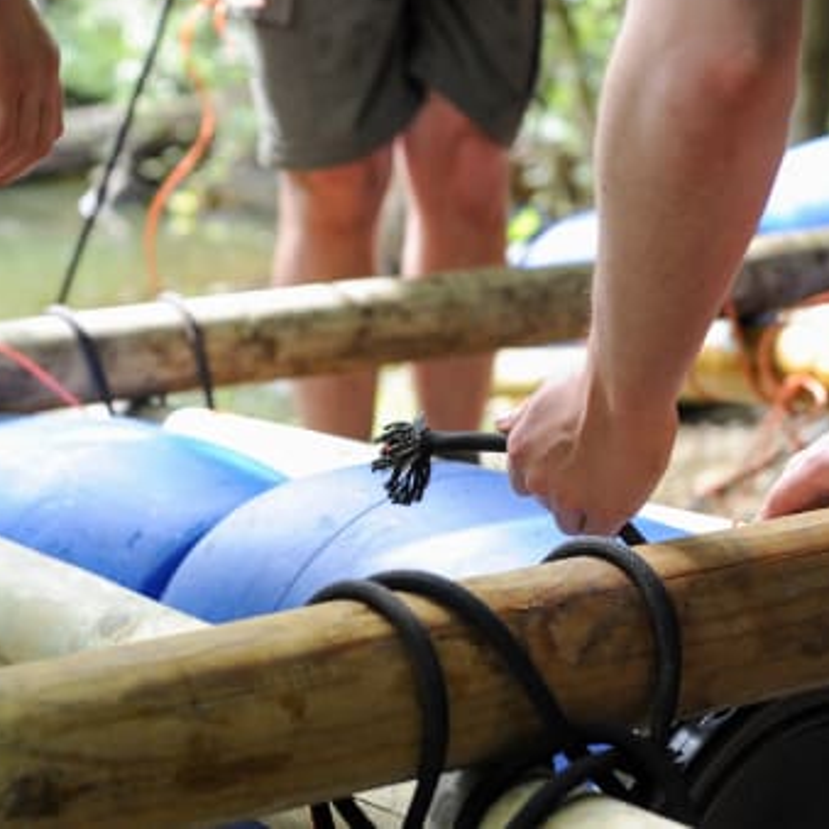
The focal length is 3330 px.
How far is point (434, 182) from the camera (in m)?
5.814
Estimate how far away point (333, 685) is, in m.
3.309
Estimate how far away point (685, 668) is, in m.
3.504
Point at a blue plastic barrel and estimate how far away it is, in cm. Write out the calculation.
Position in the image: (368, 539)
Opposite edges: (182, 563), (656, 509)
Size in the image = sqrt((656 - 182)^2 + (563 - 509)^2) = 477 px
Real size ≈ 57.8 cm
Depth = focal length * real size / size in the image = 3330 * 57.8 / 477 = 403.5 cm
